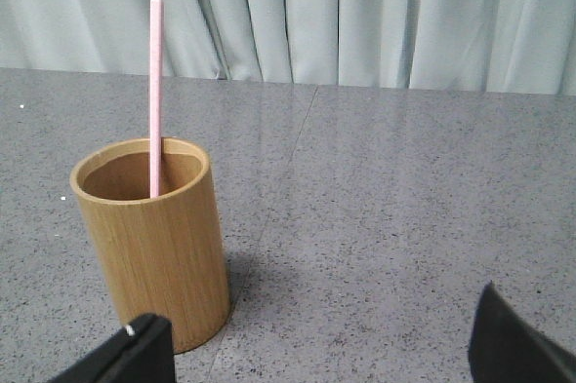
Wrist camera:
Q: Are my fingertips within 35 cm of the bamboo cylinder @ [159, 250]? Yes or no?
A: Yes
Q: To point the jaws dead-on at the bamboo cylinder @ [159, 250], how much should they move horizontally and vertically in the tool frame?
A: Left by 9.4 cm and down by 5.1 cm
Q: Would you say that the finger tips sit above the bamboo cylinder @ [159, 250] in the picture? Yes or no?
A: No
